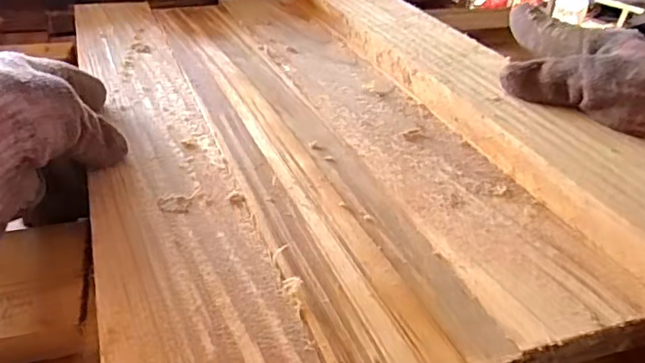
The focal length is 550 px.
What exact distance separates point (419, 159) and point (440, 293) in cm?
11.2

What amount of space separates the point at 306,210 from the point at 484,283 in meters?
0.086

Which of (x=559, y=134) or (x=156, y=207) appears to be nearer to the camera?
(x=156, y=207)

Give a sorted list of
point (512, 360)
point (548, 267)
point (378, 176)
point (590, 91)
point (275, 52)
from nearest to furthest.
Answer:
1. point (512, 360)
2. point (548, 267)
3. point (378, 176)
4. point (590, 91)
5. point (275, 52)

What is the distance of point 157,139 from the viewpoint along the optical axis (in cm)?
31.9

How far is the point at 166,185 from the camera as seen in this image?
27.9 cm

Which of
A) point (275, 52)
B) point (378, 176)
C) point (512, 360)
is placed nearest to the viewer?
point (512, 360)

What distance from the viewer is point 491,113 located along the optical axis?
341mm

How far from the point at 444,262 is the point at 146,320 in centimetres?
13.0

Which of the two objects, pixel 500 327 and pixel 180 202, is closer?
pixel 500 327

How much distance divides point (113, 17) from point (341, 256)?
38.6 cm

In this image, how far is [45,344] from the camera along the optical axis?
0.693ft

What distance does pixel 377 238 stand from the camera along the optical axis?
0.845ft

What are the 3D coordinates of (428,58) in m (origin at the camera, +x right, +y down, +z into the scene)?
(0.075, -0.089, 0.419)

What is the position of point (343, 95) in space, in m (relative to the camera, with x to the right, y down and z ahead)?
(0.013, -0.060, 0.396)

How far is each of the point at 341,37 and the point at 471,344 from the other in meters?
0.349

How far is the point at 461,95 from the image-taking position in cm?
35.8

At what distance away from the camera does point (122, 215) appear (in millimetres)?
251

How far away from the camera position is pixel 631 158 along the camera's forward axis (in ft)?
1.012

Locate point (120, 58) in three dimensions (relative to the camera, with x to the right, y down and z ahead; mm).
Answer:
(-160, -97, 425)

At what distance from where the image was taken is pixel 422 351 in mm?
204

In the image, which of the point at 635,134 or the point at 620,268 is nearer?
the point at 620,268

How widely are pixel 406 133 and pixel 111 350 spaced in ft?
0.744
